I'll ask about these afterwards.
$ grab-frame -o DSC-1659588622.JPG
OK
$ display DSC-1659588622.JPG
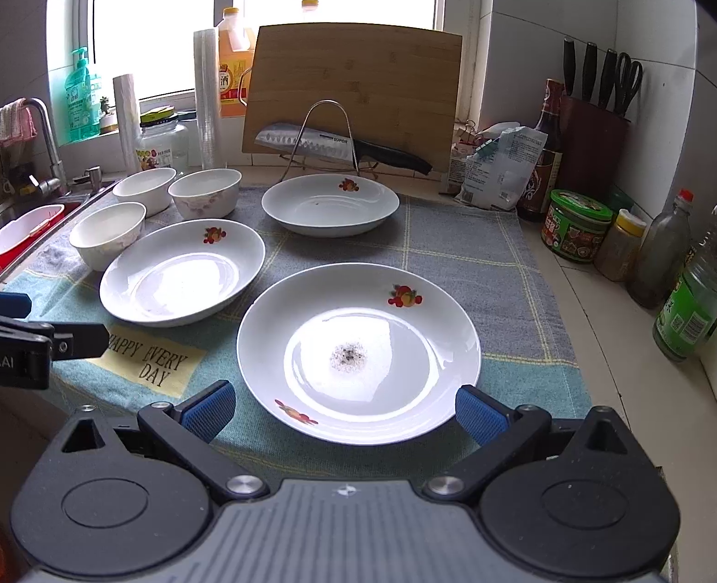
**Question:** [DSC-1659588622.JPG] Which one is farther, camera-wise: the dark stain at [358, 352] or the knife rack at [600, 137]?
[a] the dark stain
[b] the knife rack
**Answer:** b

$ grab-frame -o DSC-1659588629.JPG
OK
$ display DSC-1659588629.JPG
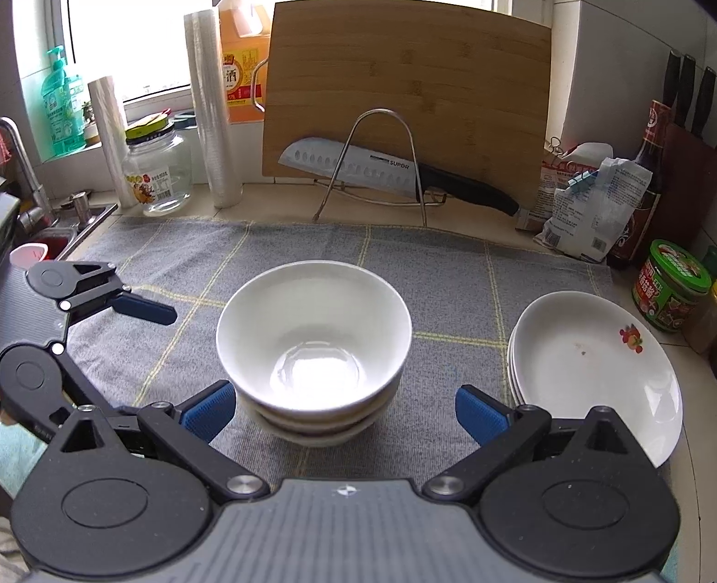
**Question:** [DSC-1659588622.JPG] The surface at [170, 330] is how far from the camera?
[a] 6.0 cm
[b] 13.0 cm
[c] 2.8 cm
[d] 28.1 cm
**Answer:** d

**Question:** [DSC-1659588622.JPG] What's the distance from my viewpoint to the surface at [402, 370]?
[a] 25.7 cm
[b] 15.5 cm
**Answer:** a

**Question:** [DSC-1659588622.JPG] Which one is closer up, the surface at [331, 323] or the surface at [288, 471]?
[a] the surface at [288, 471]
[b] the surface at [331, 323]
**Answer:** a

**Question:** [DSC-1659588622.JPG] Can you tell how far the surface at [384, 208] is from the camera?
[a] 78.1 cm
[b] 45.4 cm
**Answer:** b

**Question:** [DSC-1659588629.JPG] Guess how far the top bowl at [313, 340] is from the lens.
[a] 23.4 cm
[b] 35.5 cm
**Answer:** a

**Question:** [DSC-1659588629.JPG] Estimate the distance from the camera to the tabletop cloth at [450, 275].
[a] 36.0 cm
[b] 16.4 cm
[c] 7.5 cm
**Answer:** a

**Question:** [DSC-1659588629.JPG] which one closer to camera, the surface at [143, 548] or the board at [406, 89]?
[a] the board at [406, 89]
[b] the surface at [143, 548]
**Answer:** b

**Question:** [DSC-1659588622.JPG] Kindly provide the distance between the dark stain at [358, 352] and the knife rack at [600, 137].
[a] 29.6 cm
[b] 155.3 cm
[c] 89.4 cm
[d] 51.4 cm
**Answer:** d

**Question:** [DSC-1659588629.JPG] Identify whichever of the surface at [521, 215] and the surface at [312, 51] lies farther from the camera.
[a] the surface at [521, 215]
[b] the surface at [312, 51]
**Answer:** a

